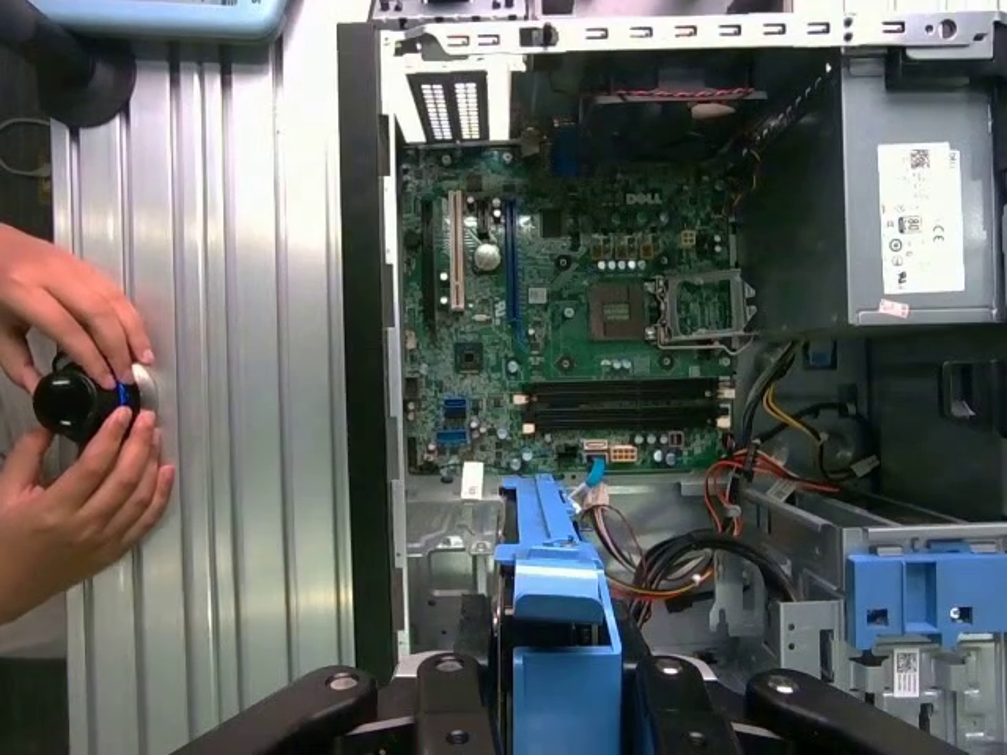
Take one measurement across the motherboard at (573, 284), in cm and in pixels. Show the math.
Real span ≈ 21.7 cm
Endpoints: (572, 178), (576, 471)
Apparent span = √((576 - 572)² + (471 - 178)²) = 293 px
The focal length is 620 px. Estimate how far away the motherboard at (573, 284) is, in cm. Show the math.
Depth = focal length · real span / apparent span = 620 · 21.7 / 293 = 45.9 cm
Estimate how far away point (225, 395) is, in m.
0.48
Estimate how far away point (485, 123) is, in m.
0.42
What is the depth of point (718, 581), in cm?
42.1
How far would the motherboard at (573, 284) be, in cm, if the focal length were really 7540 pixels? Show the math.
Depth = focal length · real span / apparent span = 7540 · 21.7 / 293 = 558.4 cm
